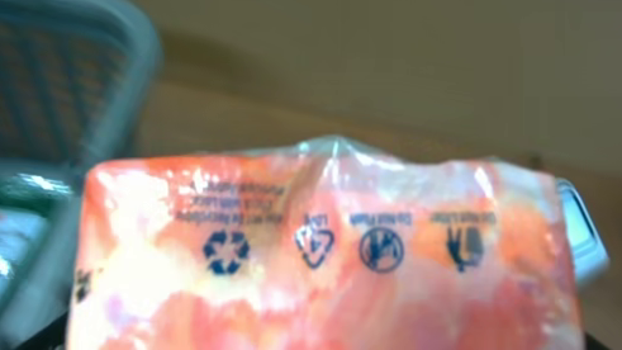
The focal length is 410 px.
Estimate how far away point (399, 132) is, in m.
0.675
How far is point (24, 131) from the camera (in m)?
0.439
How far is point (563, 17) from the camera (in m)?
0.492
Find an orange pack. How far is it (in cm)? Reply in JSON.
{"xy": [316, 244], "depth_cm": 5.8}
